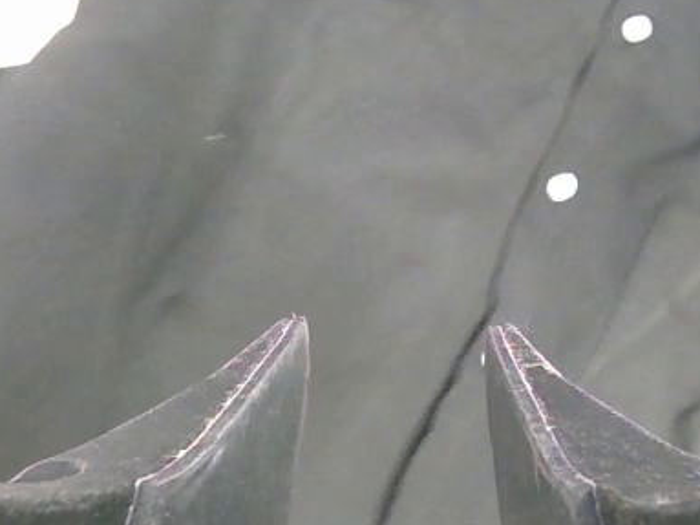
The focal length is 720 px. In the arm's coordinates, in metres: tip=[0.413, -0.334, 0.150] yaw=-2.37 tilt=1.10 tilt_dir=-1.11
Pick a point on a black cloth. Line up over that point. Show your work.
Black cloth: pixel (296, 108)
Going straight down, the gripper lands at: (235, 342)
Gap right in the picture ≈ 0.020 m
Gap up in the picture ≈ 0.087 m
Picture right, in the arm's axes = (cos(yaw), sin(yaw)) = (cos(-2.37), sin(-2.37)) = (-0.717, -0.697)
Picture up, in the arm's axes = (-sin(yaw), cos(yaw)) = (0.697, -0.717)
Move = gap right × picture right + gap up × picture up = 0.020 × (-0.717, -0.697) + 0.087 × (0.697, -0.717) = (0.046, -0.076) m
Target = tip + move = (0.413, -0.334) + (0.046, -0.076) = (0.459, -0.410) m
Length of the move = √(0.046² + (-0.076)²) = 0.089 m
Lined up before moving (within 0.02 m)? 0.089 ≥ 0.02, so no
